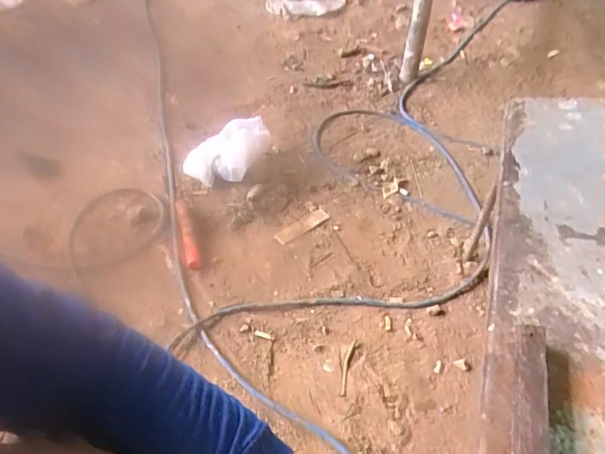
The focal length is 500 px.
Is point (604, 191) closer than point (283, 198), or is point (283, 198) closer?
point (604, 191)

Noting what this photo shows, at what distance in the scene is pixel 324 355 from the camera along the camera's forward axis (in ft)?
2.74

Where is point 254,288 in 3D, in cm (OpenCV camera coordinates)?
(-8.8, 11.1, 91.0)

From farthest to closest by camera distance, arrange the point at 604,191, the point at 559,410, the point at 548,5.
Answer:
1. the point at 548,5
2. the point at 604,191
3. the point at 559,410

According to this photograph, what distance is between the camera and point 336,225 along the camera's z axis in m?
1.02

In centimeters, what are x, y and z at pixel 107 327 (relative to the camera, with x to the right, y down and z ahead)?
(-12.6, 6.5, 32.2)

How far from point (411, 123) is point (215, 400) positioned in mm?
1128

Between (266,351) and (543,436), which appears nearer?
(543,436)

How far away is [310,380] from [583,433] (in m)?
0.45

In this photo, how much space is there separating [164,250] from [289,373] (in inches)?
13.83

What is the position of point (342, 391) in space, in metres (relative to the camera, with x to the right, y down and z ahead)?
(0.063, 0.260, 0.788)

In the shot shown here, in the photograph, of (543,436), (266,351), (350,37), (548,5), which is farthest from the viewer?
(548,5)

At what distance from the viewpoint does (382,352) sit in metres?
0.84

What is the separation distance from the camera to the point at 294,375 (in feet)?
2.65

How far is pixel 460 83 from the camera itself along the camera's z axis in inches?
58.28

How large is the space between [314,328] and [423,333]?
0.19m

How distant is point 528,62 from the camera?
1555 millimetres

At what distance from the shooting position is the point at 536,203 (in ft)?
2.05

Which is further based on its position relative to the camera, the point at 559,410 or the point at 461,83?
the point at 461,83

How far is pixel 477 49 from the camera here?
1.70 metres

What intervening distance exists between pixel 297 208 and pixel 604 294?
0.64 m

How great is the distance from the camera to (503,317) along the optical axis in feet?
1.67

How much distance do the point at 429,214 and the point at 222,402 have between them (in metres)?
0.80
